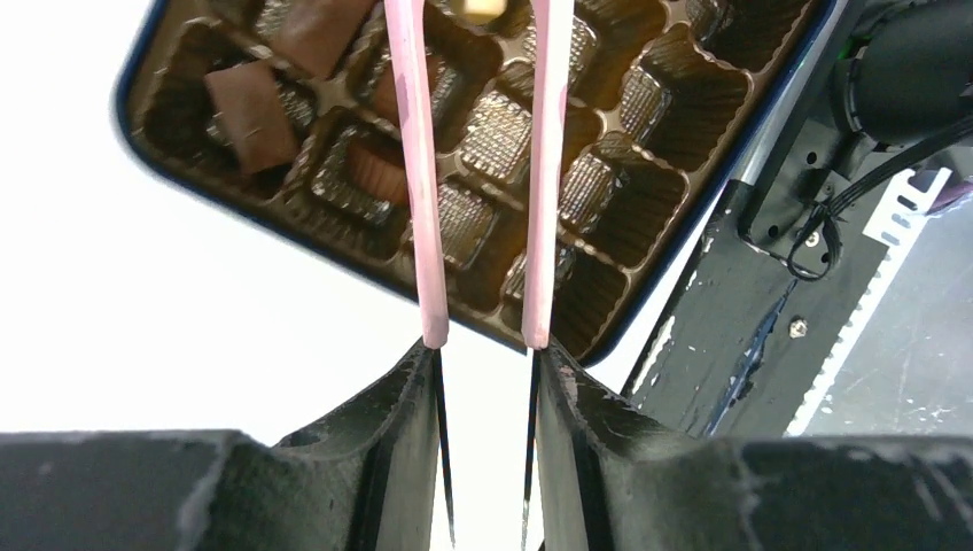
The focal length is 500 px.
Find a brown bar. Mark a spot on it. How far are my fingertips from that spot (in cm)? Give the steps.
Where the fingertips would meet: at (487, 339), depth ≈ 14.9 cm
Brown bar: at (241, 86), depth ≈ 17.0 cm
Ahead = object depth − fingertip depth = 17.0 − 14.9 = 2.1 cm
Right of the fingertips ≈ -8.6 cm
Down from the fingertips ≈ -8.4 cm
Distance = √(ahead² + right² + down²) = √(2.1² + (-8.6)² + (-8.4)²) = 12.2 cm
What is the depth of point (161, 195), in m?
0.194
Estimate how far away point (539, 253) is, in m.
0.116
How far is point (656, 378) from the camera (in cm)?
27.4
